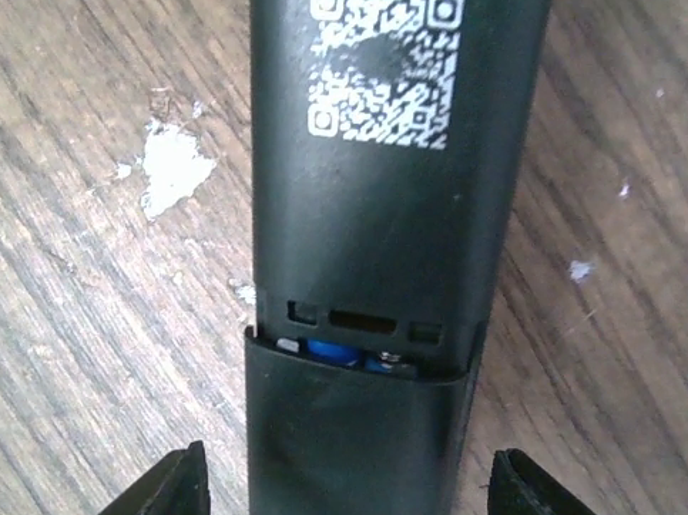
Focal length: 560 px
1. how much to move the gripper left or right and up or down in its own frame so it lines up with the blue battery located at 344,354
left by 5 mm; up by 22 mm
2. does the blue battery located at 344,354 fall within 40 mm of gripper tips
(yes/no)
yes
